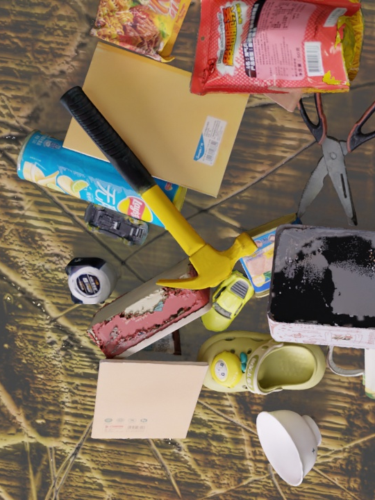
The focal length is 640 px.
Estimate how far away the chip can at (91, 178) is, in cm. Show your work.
Edge pixels: (21, 146), (181, 208)
Physical size across the line of sight ≈ 22.7 cm
Size in the image = √((181 − 21)² + (208 − 146)²) = 172 px
Depth = focal length × physical size ÷ size in the image = 640 × 22.7 ÷ 172 = 84.5 cm
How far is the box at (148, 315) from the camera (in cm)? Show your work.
Edge pixels: (101, 351), (209, 289)
Physical size across the line of sight ≈ 17.3 cm
Size in the image = √((209 − 101)² + (351 − 289)²) = 125 px
Depth = focal length × physical size ÷ size in the image = 640 × 17.3 ÷ 125 = 88.6 cm
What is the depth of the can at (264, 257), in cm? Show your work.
Edge pixels: (292, 213), (255, 296)
Physical size across the line of sight ≈ 12.5 cm
Size in the image = √((292 − 255)² + (296 − 213)²) = 91 px
Depth = focal length × physical size ÷ size in the image = 640 × 12.5 ÷ 91 = 87.9 cm
